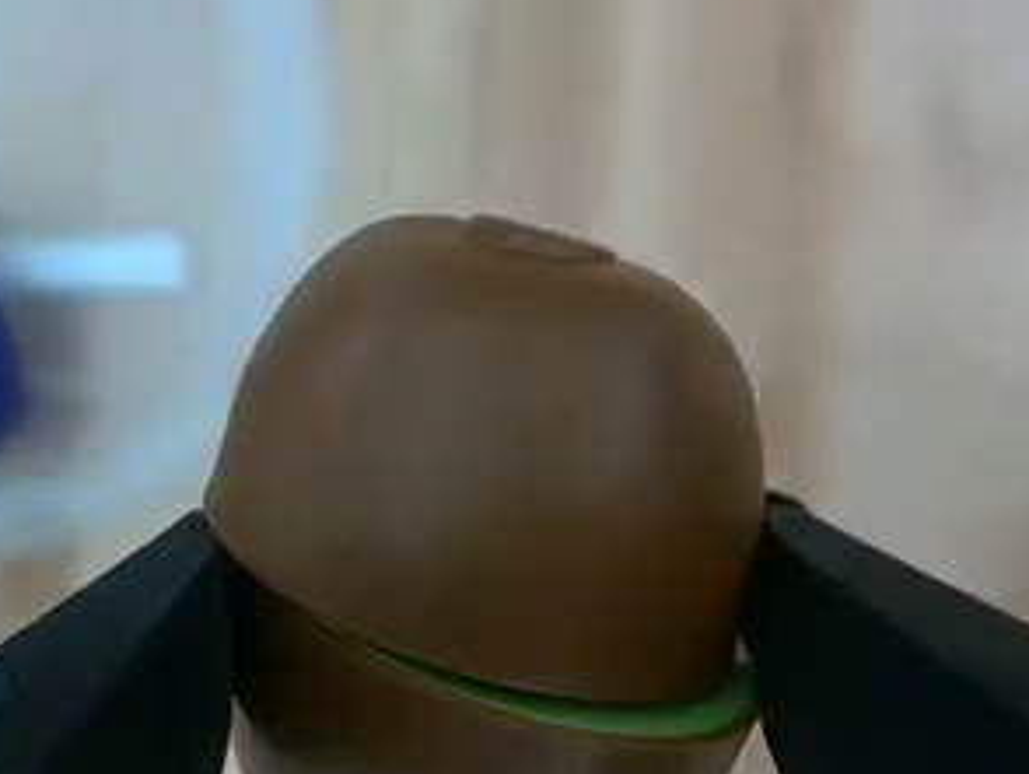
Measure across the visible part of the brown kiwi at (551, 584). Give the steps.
True size ≈ 4.3 cm
Edge pixels: (231, 557), (740, 600)
Apparent size = √((740 − 231)² + (600 − 557)²) = 511 px
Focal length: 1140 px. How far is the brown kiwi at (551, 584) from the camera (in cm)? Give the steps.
Distance = focal length × true size ÷ apparent size = 1140 × 4.3 ÷ 511 = 9.6 cm
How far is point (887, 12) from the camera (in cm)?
21.7
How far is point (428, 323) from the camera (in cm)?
9.3
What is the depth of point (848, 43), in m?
0.220
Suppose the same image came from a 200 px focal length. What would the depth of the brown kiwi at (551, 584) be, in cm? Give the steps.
Distance = focal length × true size ÷ apparent size = 200 × 4.3 ÷ 511 = 1.7 cm
